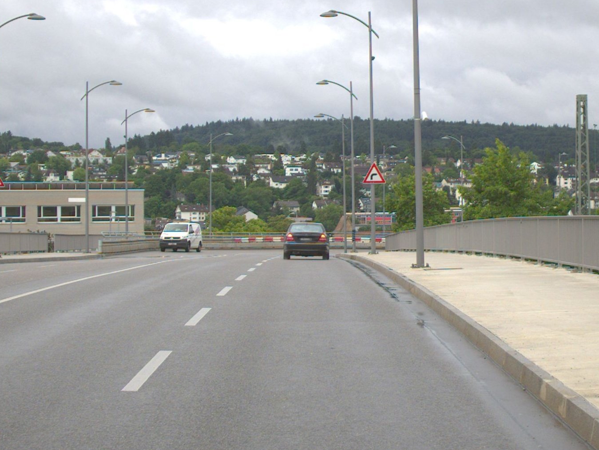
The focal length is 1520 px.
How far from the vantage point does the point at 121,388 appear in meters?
12.1

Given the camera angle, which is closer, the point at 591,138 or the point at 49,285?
the point at 49,285

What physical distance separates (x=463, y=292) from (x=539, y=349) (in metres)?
7.51

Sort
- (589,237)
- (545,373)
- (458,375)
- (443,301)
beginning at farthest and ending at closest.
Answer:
(589,237)
(443,301)
(458,375)
(545,373)

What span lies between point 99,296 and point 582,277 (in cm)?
771

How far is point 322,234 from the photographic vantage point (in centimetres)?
5494

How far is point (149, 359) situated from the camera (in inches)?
552

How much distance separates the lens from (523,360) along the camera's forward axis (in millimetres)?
12967

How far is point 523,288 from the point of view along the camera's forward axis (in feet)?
72.2

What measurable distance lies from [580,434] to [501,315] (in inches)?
308

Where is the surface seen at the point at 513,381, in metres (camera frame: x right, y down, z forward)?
(1.83, 1.33, 12.99)

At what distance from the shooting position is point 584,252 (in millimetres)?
27208

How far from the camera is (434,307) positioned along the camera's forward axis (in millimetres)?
20727

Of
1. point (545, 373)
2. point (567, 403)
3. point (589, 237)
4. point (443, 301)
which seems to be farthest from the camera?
point (589, 237)

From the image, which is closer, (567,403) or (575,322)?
(567,403)

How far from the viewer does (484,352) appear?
50.2 ft

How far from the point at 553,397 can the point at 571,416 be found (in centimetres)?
78

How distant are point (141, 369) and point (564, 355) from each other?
12.2ft

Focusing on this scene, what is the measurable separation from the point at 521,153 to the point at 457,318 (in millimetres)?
60647

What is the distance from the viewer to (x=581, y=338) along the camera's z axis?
1461cm

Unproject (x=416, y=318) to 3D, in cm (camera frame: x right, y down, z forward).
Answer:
(146, 115, 1900)

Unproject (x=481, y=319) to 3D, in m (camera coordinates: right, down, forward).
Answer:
(2.05, 1.05, 17.09)

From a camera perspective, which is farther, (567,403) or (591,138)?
(591,138)
